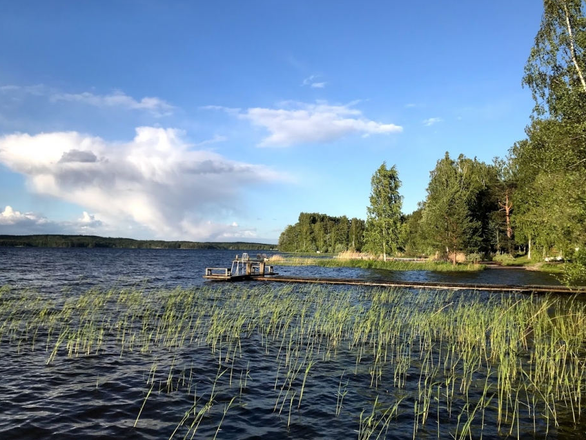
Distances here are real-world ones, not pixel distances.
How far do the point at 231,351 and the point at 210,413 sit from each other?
4.83 metres

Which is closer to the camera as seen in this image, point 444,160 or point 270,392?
point 270,392

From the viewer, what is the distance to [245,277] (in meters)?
40.4

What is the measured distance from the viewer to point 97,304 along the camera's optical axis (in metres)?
21.1

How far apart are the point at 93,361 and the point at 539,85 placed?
23593 millimetres

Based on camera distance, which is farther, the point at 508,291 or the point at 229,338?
the point at 508,291

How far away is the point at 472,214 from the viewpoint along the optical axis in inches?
2618

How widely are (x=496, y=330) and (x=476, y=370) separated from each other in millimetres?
2739

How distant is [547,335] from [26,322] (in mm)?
21302

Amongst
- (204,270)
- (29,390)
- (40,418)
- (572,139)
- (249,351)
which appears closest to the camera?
(40,418)

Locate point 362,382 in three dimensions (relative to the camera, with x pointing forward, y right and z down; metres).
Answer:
(10.36, 1.83, 4.26)

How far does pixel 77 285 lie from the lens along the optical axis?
3303 cm

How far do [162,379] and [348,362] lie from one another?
5.42 metres

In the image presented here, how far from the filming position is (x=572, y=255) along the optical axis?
802 inches

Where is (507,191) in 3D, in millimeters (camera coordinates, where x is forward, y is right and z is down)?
(66813, 35692, -4717)

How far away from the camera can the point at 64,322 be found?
17.1 m

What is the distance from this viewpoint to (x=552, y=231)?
26.5m

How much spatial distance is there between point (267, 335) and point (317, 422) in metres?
7.24

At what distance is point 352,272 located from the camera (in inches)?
2116

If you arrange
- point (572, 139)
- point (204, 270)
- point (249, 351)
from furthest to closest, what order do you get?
point (204, 270) > point (572, 139) > point (249, 351)

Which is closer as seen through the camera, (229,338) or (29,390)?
(29,390)

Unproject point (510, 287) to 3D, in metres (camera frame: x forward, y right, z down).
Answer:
(30.17, 16.47, 5.14)

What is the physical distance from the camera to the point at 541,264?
52.9 meters
